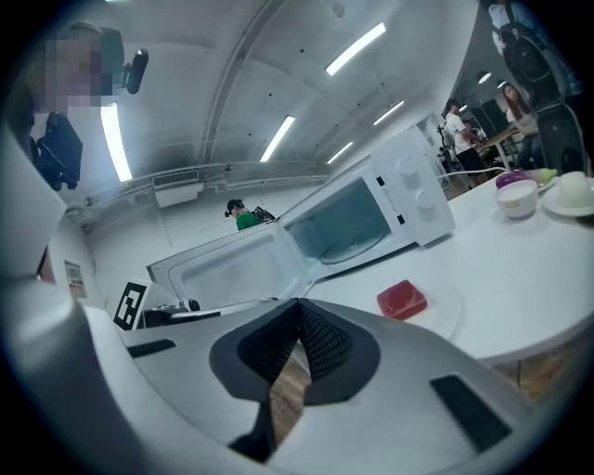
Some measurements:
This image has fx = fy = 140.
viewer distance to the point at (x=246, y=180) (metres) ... 3.595
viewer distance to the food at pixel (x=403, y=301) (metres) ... 0.155
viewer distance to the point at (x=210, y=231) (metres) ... 2.965
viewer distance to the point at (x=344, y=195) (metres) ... 0.567
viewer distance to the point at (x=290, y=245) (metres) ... 0.453
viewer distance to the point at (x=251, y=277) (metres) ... 0.322
